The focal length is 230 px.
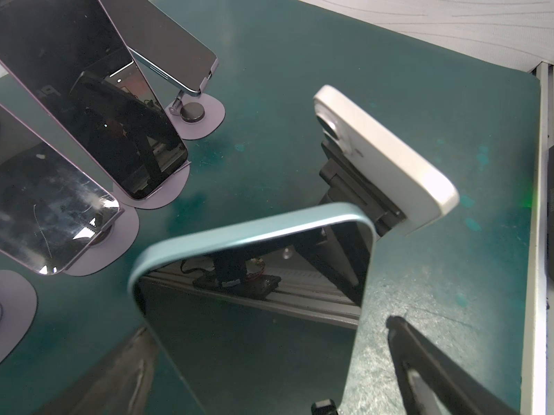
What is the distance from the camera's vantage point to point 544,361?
0.213m

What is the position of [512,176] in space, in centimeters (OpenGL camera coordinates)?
(29.9, 3.6, -30.0)

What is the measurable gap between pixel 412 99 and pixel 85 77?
403 millimetres

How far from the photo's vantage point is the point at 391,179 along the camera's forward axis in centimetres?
10.1

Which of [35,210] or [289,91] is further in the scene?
[289,91]

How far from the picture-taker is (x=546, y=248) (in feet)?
0.849

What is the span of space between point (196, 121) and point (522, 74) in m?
0.545

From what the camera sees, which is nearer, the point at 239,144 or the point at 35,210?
the point at 35,210

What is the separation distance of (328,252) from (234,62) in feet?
1.320

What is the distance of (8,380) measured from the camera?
0.609 ft

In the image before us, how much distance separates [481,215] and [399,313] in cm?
15.6

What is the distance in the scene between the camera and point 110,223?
0.627 feet

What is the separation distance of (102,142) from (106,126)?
0.039 ft

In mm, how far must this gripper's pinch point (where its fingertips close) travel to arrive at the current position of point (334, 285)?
35

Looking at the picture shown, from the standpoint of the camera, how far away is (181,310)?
0.068 m

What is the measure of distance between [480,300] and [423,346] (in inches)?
8.56

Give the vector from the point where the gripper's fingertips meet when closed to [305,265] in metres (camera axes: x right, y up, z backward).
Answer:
(0.011, 0.031, 0.024)

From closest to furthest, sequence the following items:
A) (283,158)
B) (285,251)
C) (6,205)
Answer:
1. (285,251)
2. (6,205)
3. (283,158)

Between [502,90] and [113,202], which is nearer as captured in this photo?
[113,202]

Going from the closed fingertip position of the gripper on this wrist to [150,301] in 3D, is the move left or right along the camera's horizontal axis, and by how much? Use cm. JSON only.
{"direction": "left", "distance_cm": 3.1}

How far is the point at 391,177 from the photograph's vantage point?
10.0 centimetres

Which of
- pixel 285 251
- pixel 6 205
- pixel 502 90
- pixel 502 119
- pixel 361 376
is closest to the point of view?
pixel 285 251

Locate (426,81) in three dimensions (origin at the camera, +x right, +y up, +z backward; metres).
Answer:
(0.243, 0.193, -0.378)

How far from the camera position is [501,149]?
32.0 centimetres

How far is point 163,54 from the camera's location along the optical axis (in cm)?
24.0

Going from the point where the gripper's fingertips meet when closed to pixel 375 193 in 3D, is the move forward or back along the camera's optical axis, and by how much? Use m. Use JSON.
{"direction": "forward", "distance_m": 0.041}

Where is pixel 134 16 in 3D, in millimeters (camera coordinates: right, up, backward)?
(-149, 186, -232)
